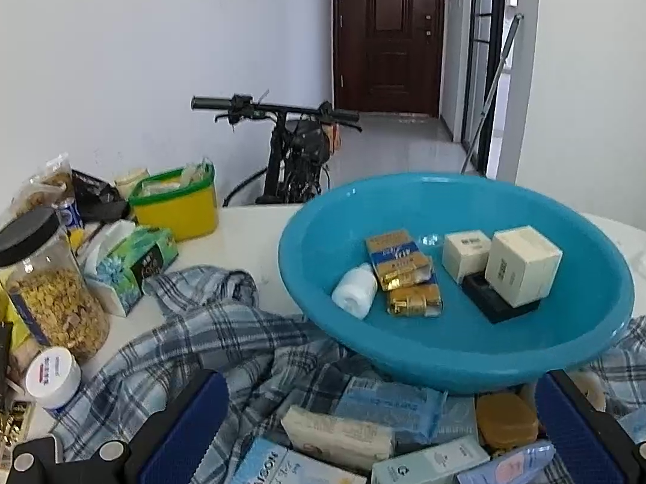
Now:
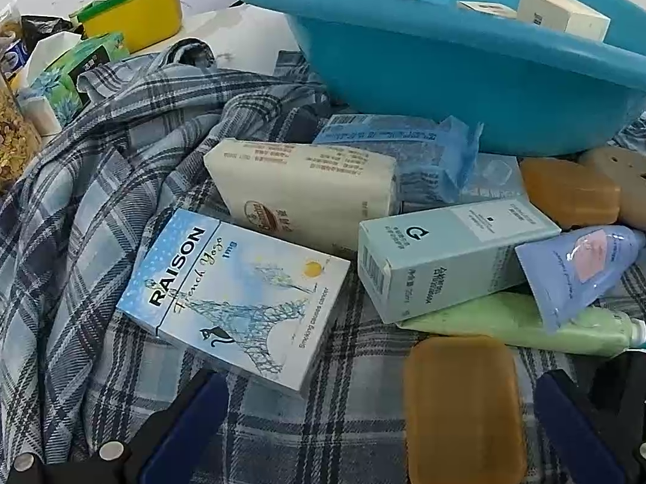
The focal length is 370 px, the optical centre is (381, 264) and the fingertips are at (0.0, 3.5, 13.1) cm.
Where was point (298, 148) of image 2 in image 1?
[337, 422]
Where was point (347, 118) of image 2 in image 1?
[362, 382]
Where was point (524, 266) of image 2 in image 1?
out of view
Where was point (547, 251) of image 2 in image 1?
[477, 474]
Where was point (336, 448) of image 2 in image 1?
out of view
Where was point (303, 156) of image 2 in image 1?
[341, 428]
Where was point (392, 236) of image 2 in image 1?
[390, 473]
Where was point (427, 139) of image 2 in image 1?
[411, 410]
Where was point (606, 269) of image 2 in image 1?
[524, 472]
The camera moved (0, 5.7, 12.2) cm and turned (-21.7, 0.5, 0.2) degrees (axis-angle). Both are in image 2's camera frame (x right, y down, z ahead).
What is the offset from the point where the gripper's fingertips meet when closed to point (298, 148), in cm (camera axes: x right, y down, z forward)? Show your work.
Match in image 1: (337, 422)
Lens distortion: too large to triangulate
Depth ≈ 13.1 cm
Right of the camera ≈ -3.1 cm
Down from the camera ≈ -4.3 cm
Offset = (right, down, depth) − fingertips = (-3.1, -4.3, 13.1) − (0.0, 3.5, 13.1) = (-3.1, -7.8, 0.0) cm
Between the fingers? no
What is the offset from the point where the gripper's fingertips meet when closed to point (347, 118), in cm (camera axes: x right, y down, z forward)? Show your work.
Match in image 1: (362, 382)
Lens distortion: too large to triangulate
Depth ≈ 17.7 cm
Right of the camera ≈ -1.8 cm
Down from the camera ≈ -7.4 cm
Offset = (right, down, depth) − fingertips = (-1.8, -7.4, 17.7) − (0.0, 3.5, 13.1) = (-1.8, -10.9, 4.6) cm
Between the fingers? no
